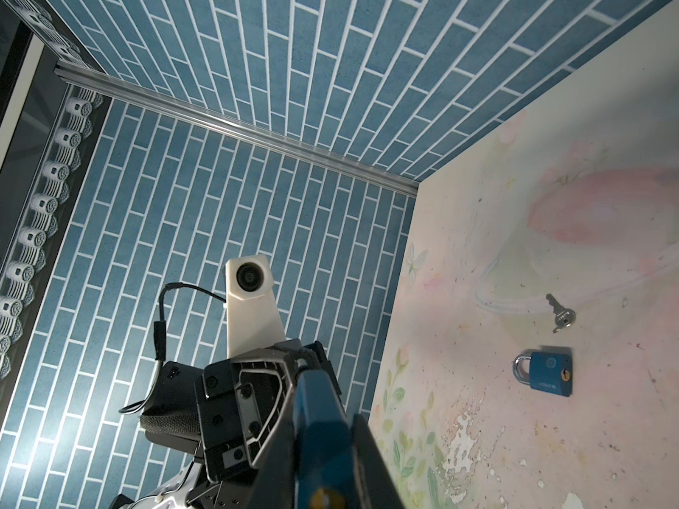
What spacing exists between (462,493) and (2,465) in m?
0.95

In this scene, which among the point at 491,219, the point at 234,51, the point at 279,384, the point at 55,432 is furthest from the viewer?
the point at 55,432

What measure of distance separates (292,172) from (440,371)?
573 mm

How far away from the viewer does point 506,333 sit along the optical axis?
385 mm

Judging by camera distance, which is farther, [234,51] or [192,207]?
[192,207]

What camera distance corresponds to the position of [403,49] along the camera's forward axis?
0.44 metres

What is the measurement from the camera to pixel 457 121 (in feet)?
1.85

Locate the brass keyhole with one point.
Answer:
(321, 497)

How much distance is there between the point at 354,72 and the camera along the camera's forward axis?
19.78 inches

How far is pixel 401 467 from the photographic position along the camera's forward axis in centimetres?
52.3

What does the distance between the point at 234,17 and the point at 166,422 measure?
526 millimetres

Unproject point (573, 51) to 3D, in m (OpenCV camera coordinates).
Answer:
(0.291, -0.239, 0.393)

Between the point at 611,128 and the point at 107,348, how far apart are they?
96.1 cm

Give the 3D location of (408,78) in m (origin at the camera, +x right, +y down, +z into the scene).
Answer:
(0.111, -0.269, 0.491)

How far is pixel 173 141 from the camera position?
2.371 feet

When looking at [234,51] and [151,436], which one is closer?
[151,436]

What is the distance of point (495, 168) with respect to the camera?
50.3cm

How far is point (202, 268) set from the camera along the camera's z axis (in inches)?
27.81
